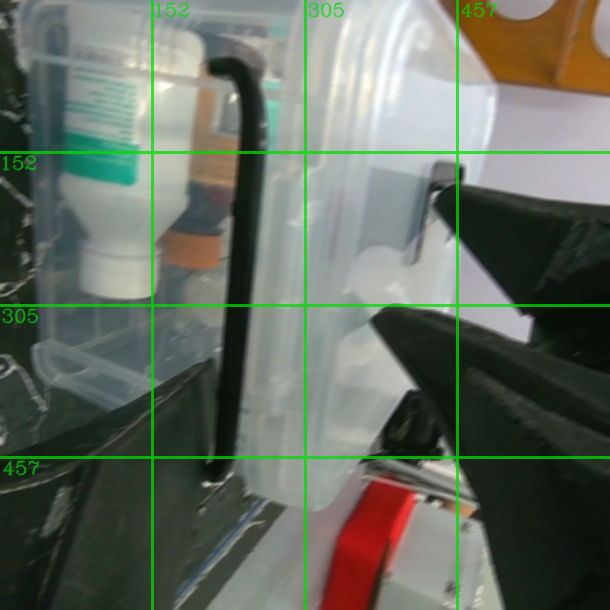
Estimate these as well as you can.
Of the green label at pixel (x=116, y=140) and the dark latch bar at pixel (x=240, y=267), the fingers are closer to the dark latch bar.
